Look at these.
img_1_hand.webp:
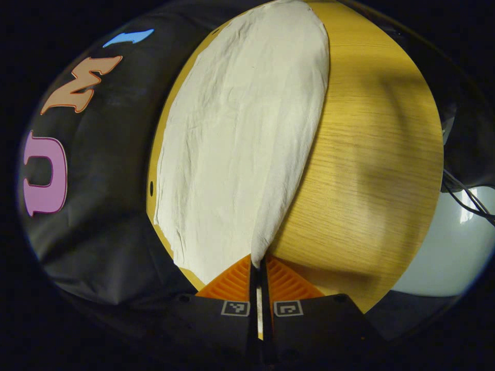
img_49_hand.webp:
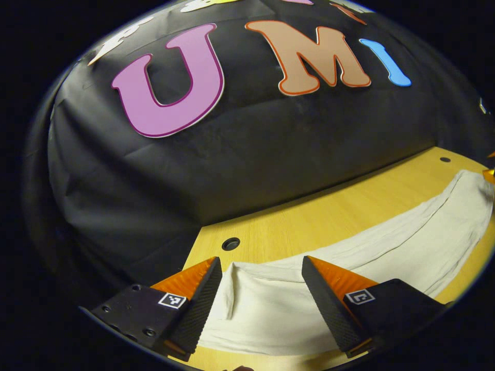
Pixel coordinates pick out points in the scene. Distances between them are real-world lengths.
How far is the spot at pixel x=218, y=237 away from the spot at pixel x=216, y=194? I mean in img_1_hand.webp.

Somewhere around 5.4 cm.

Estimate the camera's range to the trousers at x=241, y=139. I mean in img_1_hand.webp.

That's 15.1 cm.

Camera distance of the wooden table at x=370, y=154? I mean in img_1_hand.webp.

Approximately 7.6 cm.

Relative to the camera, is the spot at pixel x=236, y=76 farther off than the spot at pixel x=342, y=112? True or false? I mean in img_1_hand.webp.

True

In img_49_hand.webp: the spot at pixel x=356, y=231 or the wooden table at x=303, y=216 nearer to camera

The spot at pixel x=356, y=231 sits closer.

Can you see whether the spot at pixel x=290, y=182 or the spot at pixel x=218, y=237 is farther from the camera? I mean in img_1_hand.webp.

The spot at pixel x=218, y=237, I'd say.

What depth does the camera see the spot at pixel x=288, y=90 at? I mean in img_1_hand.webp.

It's about 11.1 cm away.

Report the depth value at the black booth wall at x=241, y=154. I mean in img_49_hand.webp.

Roughly 36.3 cm from the viewpoint.

